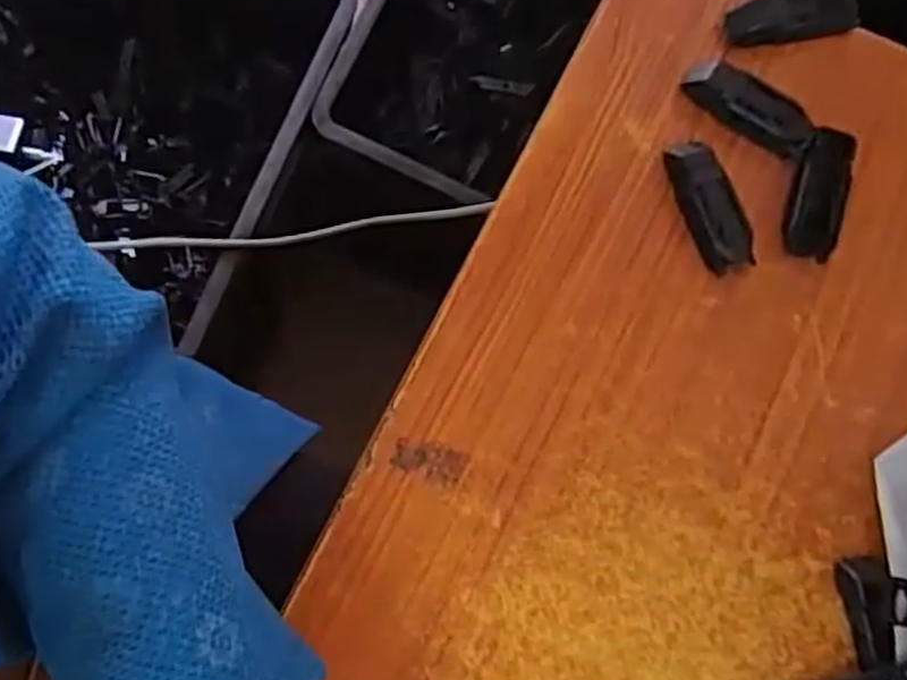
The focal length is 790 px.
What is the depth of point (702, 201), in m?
0.37
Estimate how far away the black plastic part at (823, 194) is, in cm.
38.4
